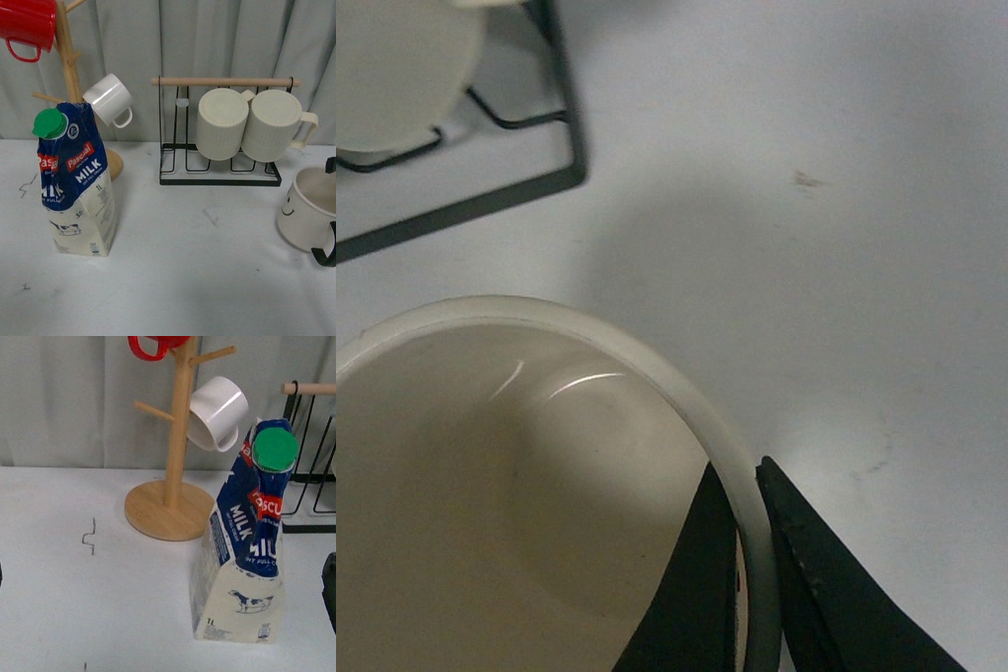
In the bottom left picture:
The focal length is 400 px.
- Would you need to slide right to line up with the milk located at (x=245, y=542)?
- Yes.
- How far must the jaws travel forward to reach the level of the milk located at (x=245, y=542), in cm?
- Estimated 16.5 cm.
